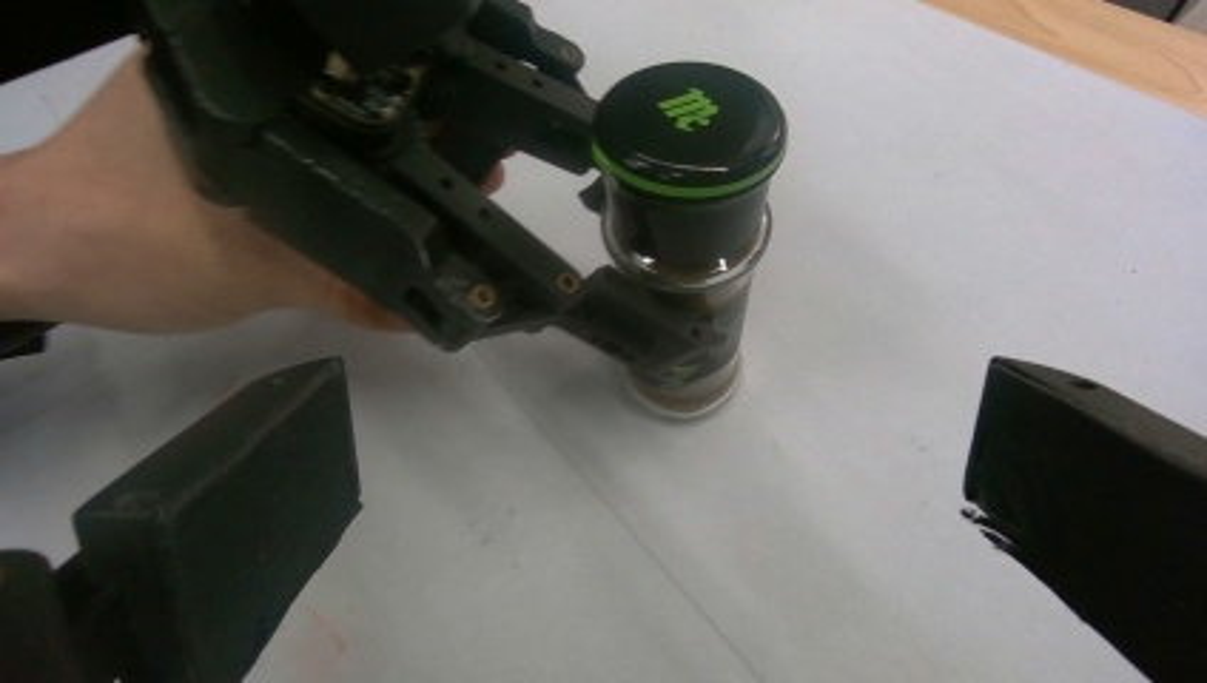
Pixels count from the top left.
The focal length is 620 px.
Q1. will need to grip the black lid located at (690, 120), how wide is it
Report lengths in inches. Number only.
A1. 1.5

